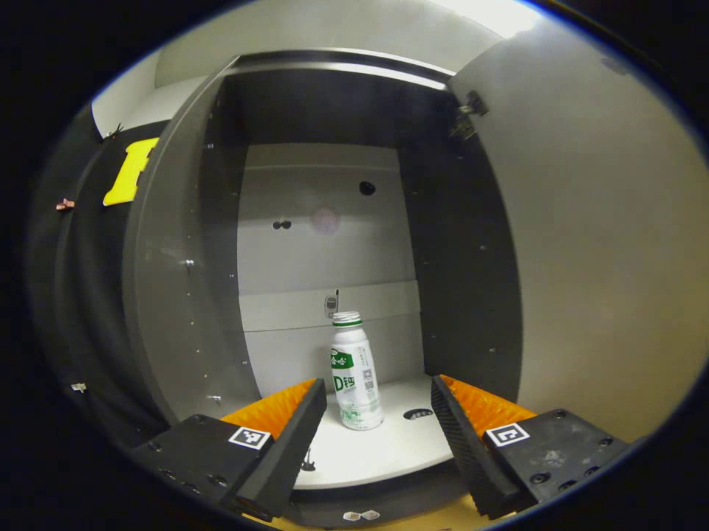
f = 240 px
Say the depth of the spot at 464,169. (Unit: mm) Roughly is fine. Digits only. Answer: 306
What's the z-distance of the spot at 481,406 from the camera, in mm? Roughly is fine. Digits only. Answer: 88
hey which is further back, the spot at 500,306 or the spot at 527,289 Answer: spot at 500,306
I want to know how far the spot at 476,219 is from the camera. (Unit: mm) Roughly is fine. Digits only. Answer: 298
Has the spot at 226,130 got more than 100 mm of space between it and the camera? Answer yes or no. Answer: yes
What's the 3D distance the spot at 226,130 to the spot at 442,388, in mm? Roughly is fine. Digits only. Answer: 436
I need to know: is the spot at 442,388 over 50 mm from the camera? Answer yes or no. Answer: yes
